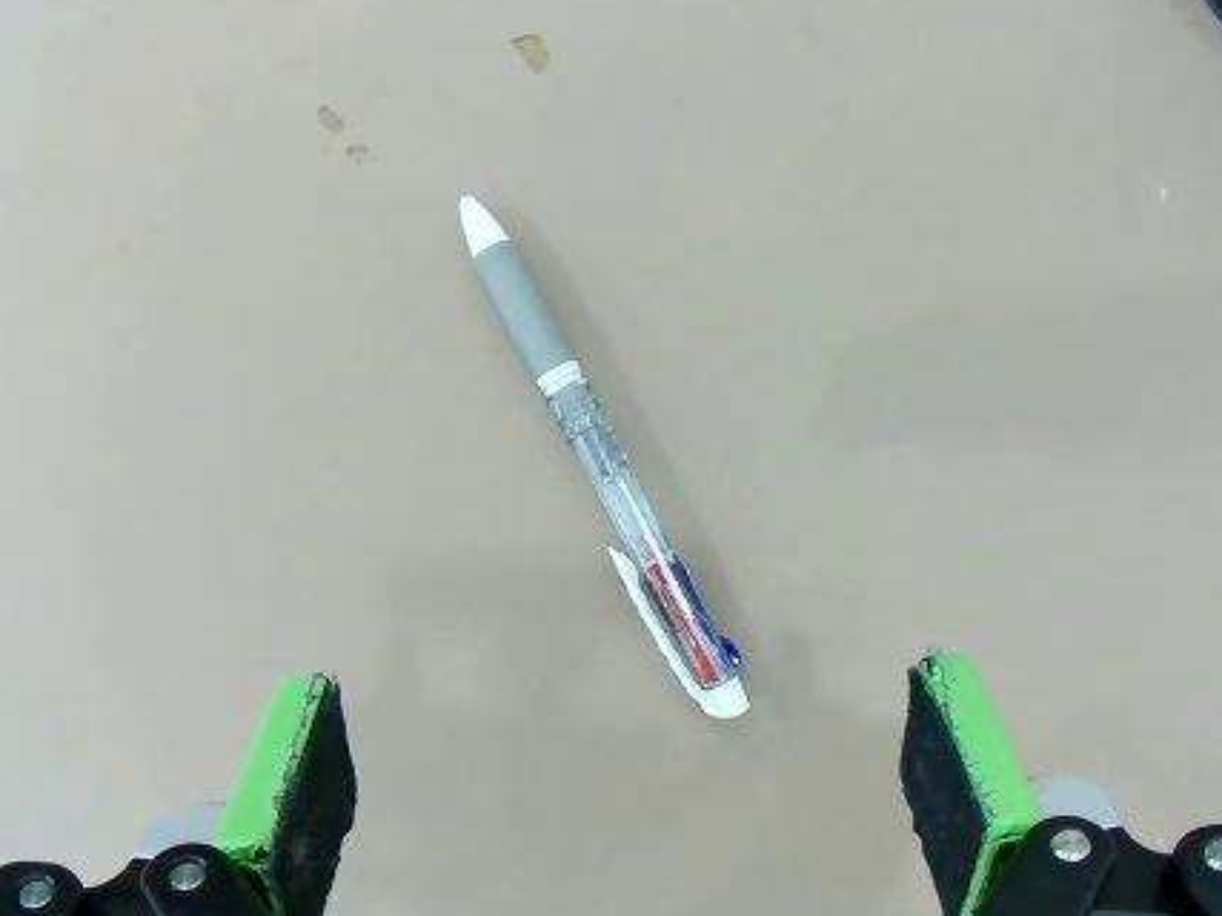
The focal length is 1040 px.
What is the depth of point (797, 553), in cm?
24.0
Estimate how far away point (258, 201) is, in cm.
27.0
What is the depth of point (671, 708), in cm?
24.0
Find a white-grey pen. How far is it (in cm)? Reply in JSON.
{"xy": [588, 459], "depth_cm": 24.2}
